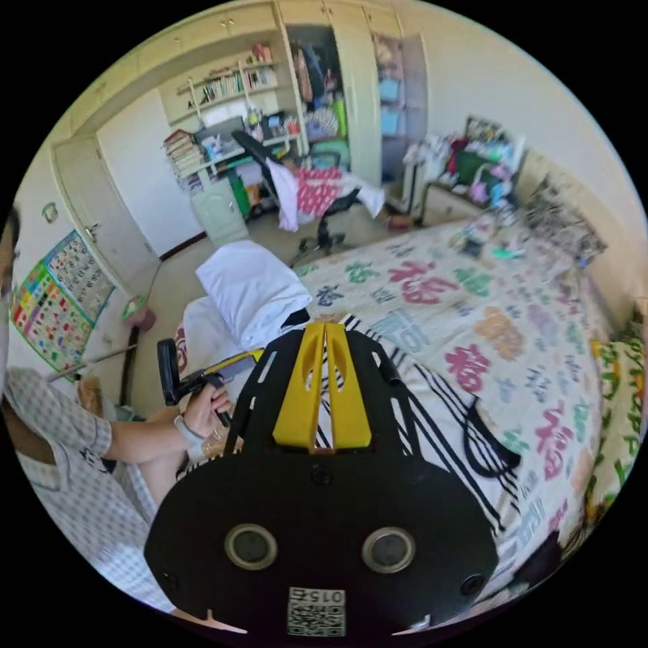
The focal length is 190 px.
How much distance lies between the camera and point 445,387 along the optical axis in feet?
1.520

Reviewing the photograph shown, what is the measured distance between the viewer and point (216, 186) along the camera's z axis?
152.5cm

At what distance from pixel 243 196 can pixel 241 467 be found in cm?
269.0

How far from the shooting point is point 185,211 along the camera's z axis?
1895 mm

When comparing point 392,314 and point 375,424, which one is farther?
point 392,314

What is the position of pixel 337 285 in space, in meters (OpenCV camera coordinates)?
(0.051, -0.181, 0.732)

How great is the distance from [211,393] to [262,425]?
28.0cm

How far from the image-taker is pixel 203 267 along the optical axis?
1.789 feet

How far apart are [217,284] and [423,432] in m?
0.710

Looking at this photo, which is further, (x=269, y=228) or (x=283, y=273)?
(x=269, y=228)

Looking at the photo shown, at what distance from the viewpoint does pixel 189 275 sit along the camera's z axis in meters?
1.881

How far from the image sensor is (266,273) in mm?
499

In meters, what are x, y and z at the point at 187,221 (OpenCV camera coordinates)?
(-1.962, -1.578, 2.033)

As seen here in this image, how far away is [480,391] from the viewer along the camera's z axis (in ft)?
1.439

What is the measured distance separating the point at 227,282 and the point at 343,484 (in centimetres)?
58.2

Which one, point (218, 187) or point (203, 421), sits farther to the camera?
point (218, 187)

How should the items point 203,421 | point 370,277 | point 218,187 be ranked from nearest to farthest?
point 203,421, point 370,277, point 218,187

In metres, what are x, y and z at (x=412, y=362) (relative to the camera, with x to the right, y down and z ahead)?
(0.258, 0.088, 0.521)

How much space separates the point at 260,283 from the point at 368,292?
400 millimetres

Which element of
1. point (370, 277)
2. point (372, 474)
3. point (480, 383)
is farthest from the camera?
point (370, 277)

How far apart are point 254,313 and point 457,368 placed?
605mm

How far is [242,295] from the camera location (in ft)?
1.608

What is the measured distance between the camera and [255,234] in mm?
2149
